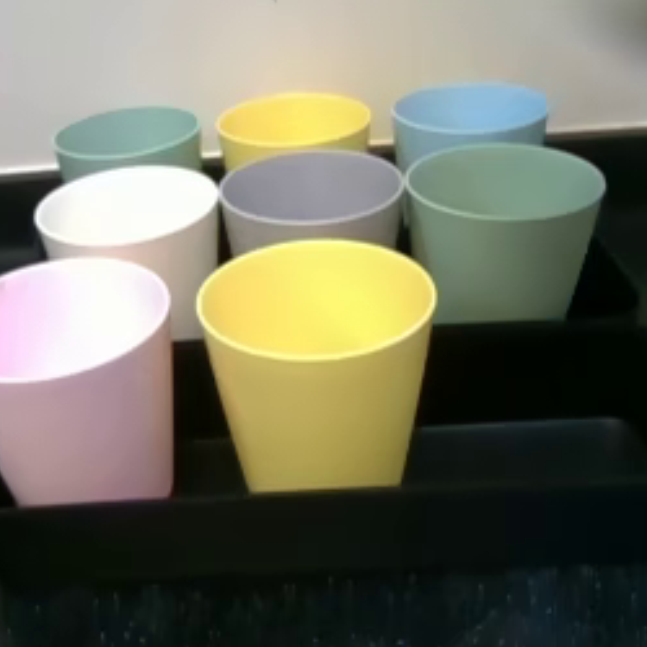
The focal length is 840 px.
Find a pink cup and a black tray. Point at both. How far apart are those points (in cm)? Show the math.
Pink cup: pixel (58, 379), depth ≈ 24.1 cm
Black tray: pixel (467, 503), depth ≈ 26.2 cm
Offset in the image plane ≈ 12.9 cm
Depth offset = 26.2 - 24.1 = 2.1 cm
Straight-line distance = sqrt(offset in the image plane^2 + depth offset^2) = sqrt(12.9^2 + 2.1^2) = 13.1 cm
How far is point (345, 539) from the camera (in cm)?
27.4
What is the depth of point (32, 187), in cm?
48.0
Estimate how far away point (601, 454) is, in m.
0.323
